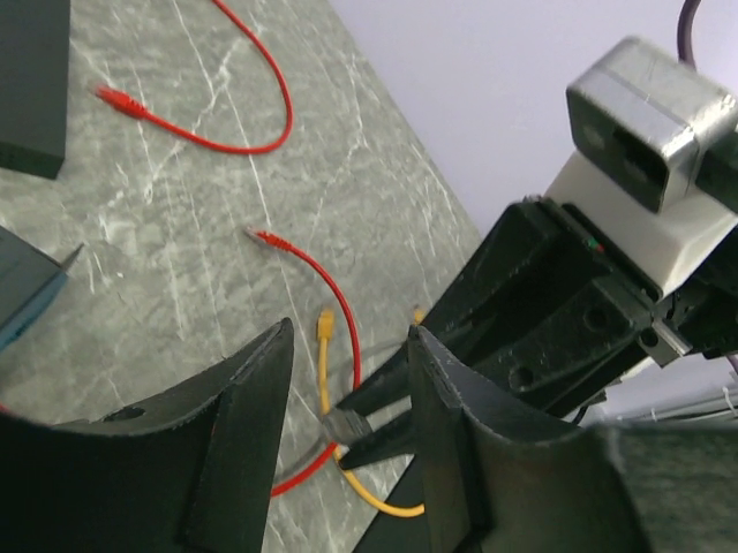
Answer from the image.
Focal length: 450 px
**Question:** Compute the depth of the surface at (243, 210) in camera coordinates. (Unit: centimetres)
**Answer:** 40.7 centimetres

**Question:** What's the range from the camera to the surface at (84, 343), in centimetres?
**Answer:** 26.6 centimetres

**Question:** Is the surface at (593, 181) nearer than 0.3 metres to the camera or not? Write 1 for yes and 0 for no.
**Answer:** 1

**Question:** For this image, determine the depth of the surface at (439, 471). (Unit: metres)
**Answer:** 0.087 metres

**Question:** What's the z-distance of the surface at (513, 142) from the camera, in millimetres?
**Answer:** 728 millimetres

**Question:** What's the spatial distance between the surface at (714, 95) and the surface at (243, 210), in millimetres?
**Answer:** 354 millimetres

